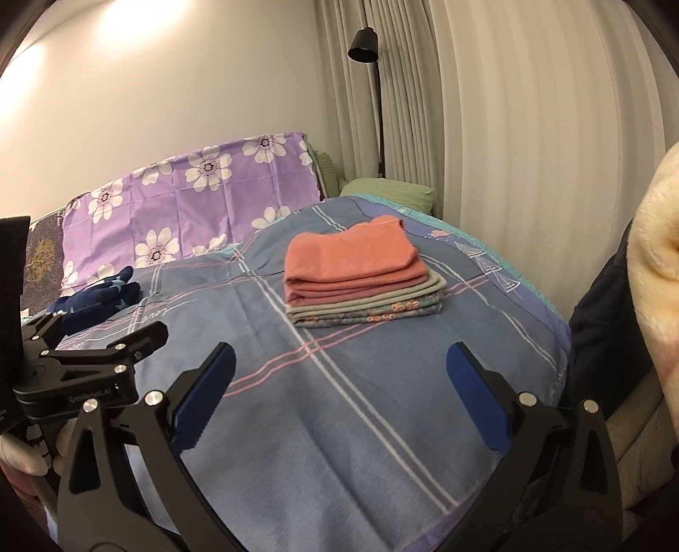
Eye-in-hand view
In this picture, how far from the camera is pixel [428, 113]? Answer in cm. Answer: 85.9
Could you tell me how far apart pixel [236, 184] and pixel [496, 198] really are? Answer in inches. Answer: 44.5
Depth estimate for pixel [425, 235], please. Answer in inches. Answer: 26.2
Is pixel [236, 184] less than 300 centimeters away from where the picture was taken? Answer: Yes
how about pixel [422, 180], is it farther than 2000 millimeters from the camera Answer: No
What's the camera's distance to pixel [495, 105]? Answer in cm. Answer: 62.4
